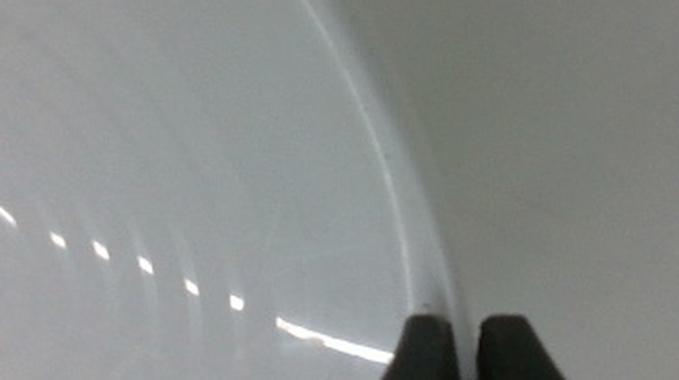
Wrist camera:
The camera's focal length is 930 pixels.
So how far away from us is the spot at pixel (70, 54) in this picture? Reply in plain English. The spot at pixel (70, 54) lies at roughly 5.1 inches from the camera.
Please tell me the depth of the white bowl at (23, 192) as seen from the camera. Reply in plain English. Judging by eye, the white bowl at (23, 192) is 5.6 inches from the camera.
Which sits in front relative to the camera, the spot at pixel (70, 368) or the spot at pixel (408, 142)? Reply in plain English. In the depth comparison of the spot at pixel (70, 368) and the spot at pixel (408, 142), the closer one is the spot at pixel (70, 368).
Estimate how far the white bowl at (23, 192) lies from the spot at pixel (70, 368) in the physical scene. Reply in plain English. Measured in 3D, the distance from the spot at pixel (70, 368) to the white bowl at (23, 192) is 1.2 inches.
Depth of the spot at pixel (200, 276) from the viewer? Reply in plain English. From the lens, the spot at pixel (200, 276) is about 5.5 inches away.
Give me the depth of the spot at pixel (519, 239). Reply in plain English. The camera is separated from the spot at pixel (519, 239) by 8.4 inches.
Out of the spot at pixel (233, 292) and the spot at pixel (498, 60), which one is the farther away? Reply in plain English. When the spot at pixel (233, 292) and the spot at pixel (498, 60) are compared by camera distance, the farther is the spot at pixel (498, 60).
How much is the distance from the spot at pixel (233, 292) to the spot at pixel (498, 60)? Reply in plain English. A straight line from the spot at pixel (233, 292) to the spot at pixel (498, 60) would be 3.7 inches long.
